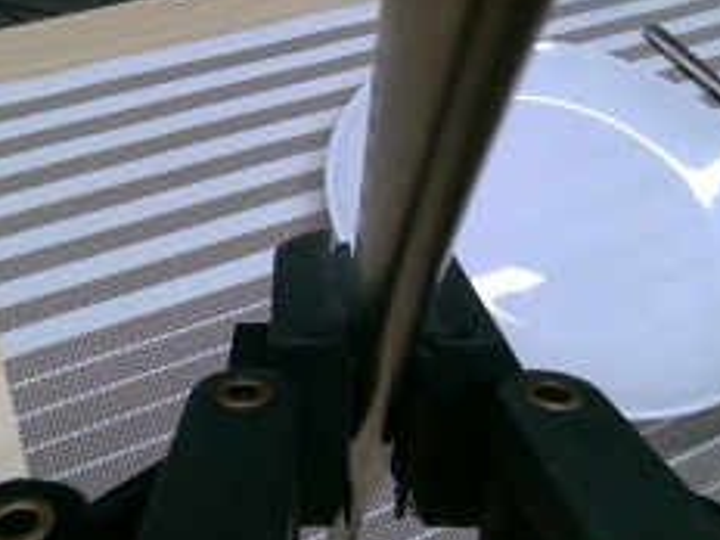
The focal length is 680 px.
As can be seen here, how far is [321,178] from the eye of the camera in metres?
0.30

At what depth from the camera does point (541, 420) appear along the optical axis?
2.78 inches

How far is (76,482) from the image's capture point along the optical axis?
8.65 inches

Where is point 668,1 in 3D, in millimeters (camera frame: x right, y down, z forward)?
(181, -158, 408)

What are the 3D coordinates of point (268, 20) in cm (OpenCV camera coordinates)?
(-5.0, -13.6, 36.1)

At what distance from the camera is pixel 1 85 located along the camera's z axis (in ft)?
1.03

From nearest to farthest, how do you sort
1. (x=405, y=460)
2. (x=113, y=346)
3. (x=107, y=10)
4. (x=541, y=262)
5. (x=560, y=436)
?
(x=560, y=436) < (x=405, y=460) < (x=113, y=346) < (x=541, y=262) < (x=107, y=10)

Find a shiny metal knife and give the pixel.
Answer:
(451,85)

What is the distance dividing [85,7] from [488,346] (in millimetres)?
1454

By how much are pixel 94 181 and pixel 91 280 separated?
52 mm

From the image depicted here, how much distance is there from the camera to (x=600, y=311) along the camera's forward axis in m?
0.28

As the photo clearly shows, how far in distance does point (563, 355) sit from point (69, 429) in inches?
7.18

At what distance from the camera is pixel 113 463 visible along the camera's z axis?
0.736ft

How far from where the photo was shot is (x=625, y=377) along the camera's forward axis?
0.26m

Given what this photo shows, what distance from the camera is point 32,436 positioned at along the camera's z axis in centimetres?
22.6

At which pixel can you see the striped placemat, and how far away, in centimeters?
(113,197), 28.5 centimeters

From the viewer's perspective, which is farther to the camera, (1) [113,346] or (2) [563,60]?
(2) [563,60]

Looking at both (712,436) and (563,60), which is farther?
(563,60)

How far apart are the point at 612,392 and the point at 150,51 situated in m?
0.27
